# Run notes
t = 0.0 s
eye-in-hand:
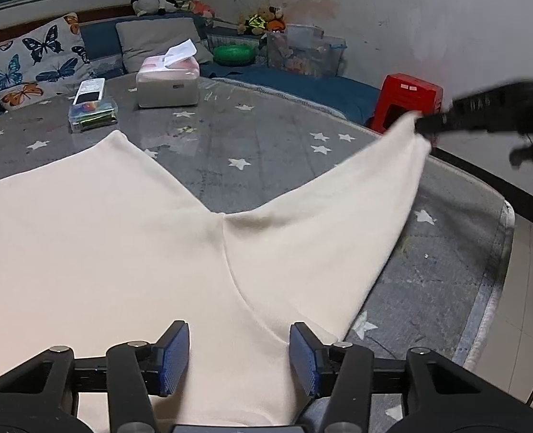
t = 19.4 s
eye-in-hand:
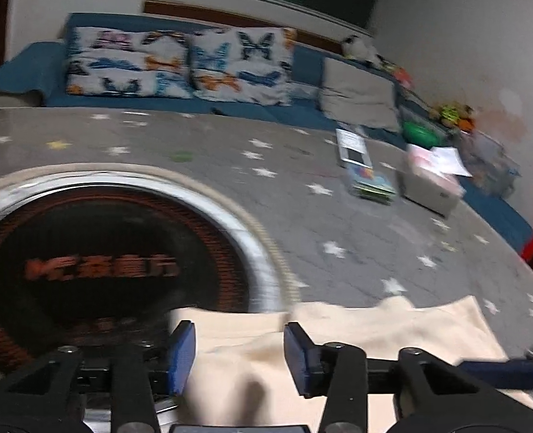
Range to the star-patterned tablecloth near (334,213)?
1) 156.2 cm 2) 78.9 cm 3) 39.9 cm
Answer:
3) 39.9 cm
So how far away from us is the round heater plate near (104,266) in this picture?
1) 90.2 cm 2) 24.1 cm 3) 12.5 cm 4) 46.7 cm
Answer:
2) 24.1 cm
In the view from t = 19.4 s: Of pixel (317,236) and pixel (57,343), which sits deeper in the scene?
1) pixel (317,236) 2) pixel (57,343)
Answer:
1) pixel (317,236)
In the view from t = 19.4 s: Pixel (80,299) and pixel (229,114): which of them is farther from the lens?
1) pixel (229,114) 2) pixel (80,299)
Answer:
1) pixel (229,114)
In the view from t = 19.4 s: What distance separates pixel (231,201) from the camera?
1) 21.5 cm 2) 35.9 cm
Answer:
2) 35.9 cm
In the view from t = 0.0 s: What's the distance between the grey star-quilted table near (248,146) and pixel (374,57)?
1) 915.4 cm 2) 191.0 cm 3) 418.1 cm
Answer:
2) 191.0 cm
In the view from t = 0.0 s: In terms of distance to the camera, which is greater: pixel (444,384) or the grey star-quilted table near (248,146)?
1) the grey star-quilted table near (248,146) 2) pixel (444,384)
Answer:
1) the grey star-quilted table near (248,146)
